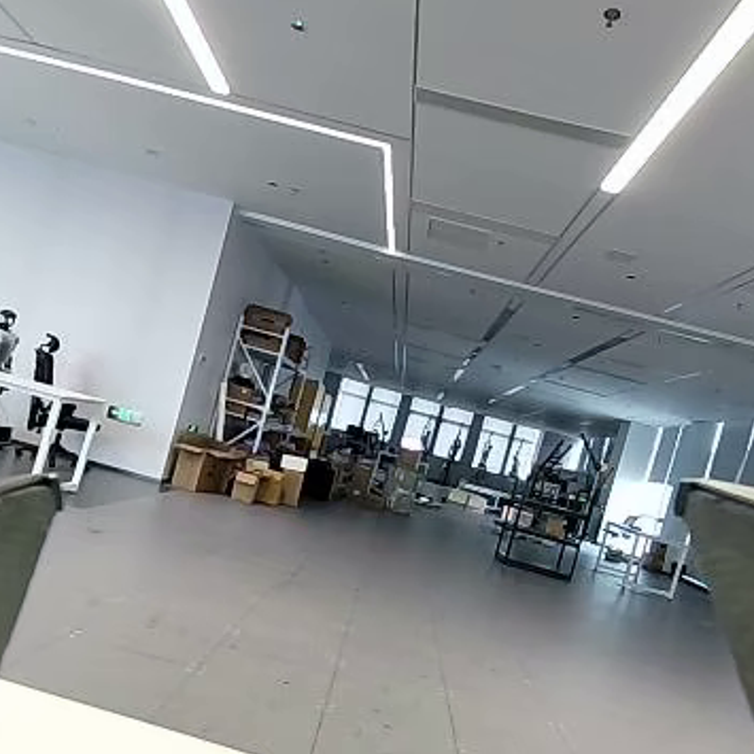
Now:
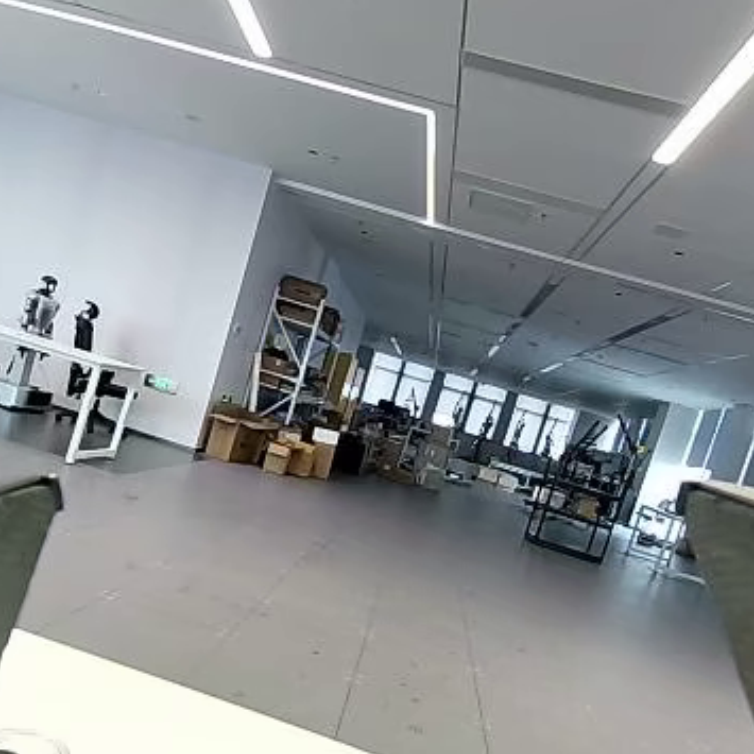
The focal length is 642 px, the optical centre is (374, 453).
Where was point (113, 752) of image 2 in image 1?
out of view
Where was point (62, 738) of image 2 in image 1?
out of view
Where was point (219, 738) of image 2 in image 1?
out of view
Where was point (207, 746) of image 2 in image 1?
out of view
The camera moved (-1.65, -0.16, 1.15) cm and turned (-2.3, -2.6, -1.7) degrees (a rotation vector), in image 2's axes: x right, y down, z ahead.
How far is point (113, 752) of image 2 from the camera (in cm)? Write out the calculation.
In image 1: out of view, so can't triangulate
Estimated depth ≈ 39.1 cm
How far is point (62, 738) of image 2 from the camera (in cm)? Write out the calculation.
In image 1: out of view, so can't triangulate
Estimated depth ≈ 39.0 cm
